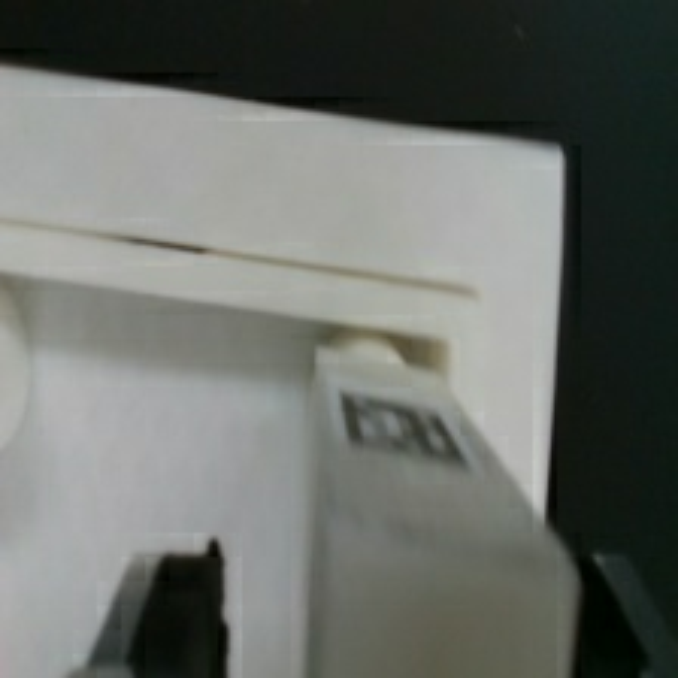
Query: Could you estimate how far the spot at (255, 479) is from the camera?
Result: 145 mm
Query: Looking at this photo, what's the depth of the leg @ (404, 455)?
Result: 77 mm
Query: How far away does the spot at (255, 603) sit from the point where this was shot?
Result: 147 mm
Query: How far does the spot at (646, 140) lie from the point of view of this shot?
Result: 145 mm
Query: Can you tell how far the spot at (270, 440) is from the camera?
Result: 144 mm
